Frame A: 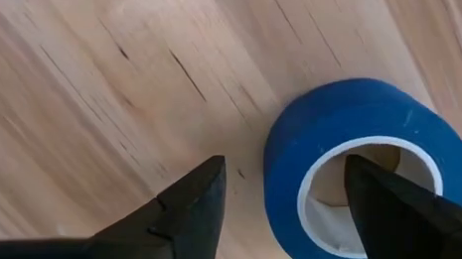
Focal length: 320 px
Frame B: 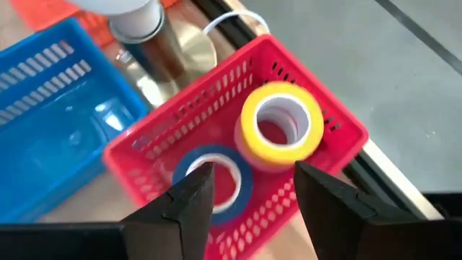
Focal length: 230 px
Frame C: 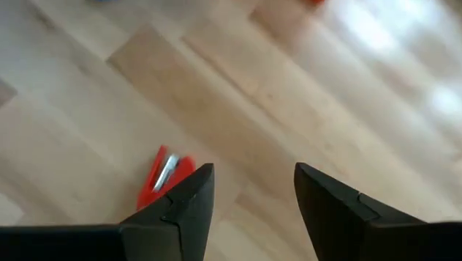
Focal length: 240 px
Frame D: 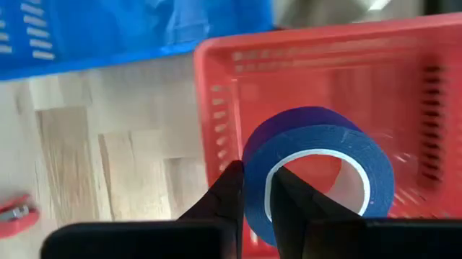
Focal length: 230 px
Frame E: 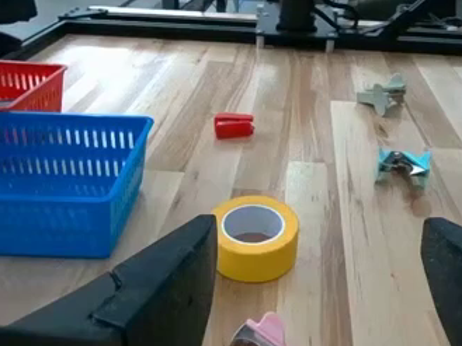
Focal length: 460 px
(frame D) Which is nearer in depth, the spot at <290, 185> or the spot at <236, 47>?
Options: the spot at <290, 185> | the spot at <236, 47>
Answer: the spot at <290, 185>
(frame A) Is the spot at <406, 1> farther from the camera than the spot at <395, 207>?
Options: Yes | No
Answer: Yes
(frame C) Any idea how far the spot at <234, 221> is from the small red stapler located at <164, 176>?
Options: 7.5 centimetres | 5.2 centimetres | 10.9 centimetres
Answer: 5.2 centimetres
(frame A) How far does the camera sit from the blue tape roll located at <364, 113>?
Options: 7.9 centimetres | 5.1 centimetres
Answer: 7.9 centimetres
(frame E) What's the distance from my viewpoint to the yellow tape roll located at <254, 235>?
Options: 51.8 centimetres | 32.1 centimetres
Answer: 32.1 centimetres
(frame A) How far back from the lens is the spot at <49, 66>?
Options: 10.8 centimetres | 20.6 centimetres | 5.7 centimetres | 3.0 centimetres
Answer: 10.8 centimetres
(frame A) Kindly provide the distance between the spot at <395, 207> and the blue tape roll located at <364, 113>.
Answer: 2.3 centimetres
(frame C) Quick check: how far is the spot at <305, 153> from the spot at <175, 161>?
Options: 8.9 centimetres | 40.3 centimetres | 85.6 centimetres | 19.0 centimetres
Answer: 8.9 centimetres
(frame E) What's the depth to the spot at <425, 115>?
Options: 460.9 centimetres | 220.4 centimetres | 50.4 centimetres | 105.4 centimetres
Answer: 50.4 centimetres
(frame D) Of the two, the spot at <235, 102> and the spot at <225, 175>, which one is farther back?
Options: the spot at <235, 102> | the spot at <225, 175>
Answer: the spot at <235, 102>
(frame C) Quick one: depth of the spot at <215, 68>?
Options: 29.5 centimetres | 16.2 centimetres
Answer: 16.2 centimetres
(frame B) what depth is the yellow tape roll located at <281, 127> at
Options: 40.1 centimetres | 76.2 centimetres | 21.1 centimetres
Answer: 21.1 centimetres
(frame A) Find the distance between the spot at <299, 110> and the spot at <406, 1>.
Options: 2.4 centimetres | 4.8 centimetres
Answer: 4.8 centimetres
